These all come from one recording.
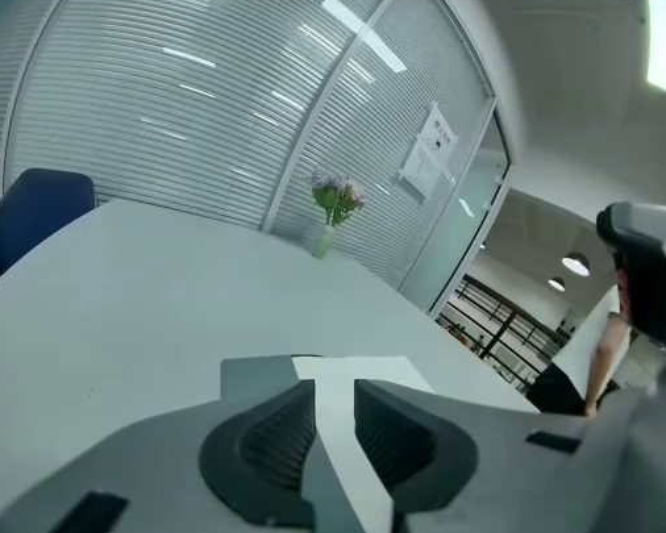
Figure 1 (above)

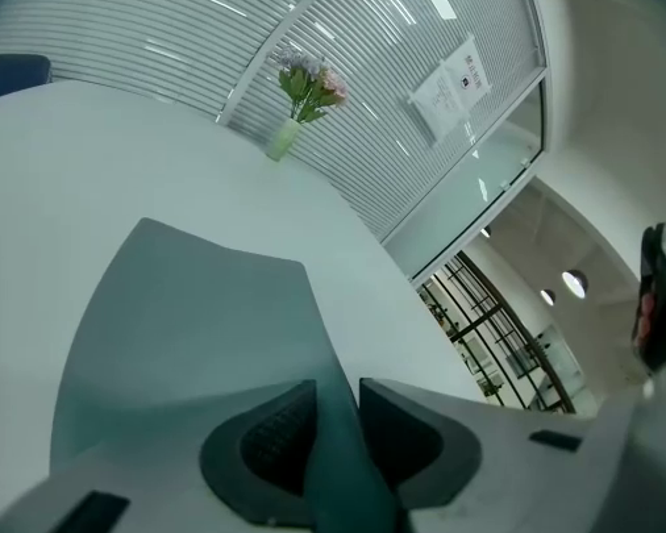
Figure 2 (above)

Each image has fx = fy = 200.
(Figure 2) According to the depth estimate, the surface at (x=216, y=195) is 22.9 cm from the camera.
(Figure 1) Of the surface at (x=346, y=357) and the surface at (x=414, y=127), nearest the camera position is the surface at (x=346, y=357).
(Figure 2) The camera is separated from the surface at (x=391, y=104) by 67.7 cm.
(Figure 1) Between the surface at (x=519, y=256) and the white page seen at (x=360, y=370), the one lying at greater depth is the surface at (x=519, y=256).
